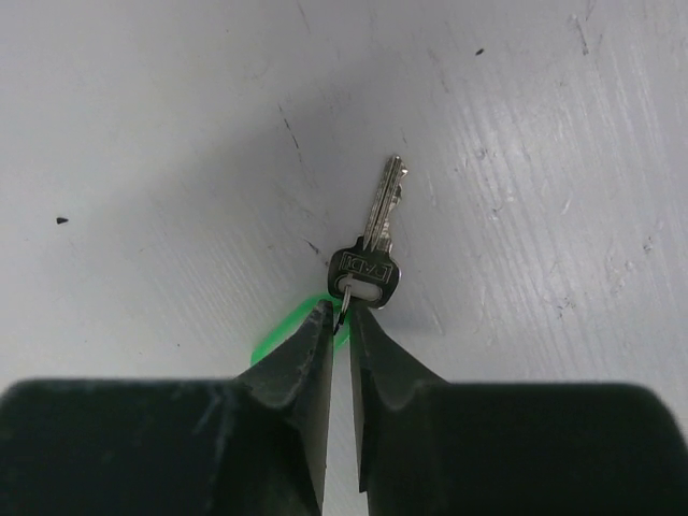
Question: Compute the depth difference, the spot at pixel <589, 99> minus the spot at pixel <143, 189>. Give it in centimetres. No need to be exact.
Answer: -3

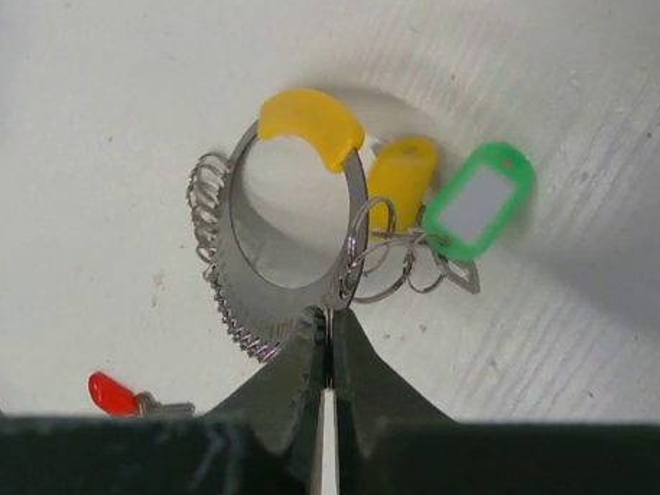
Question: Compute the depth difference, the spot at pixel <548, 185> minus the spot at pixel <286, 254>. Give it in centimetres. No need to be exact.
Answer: -7

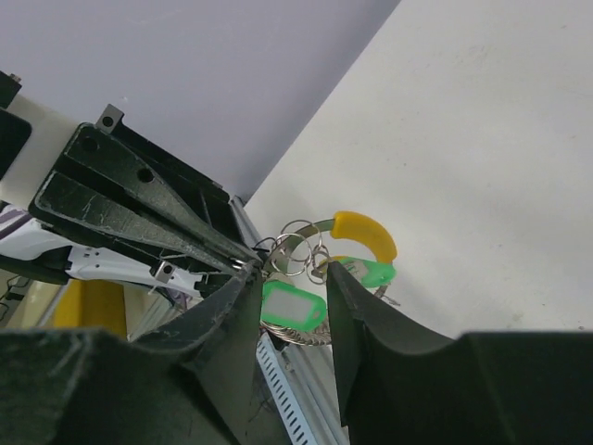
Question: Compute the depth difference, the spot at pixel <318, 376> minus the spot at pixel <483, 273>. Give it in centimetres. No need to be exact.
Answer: 10

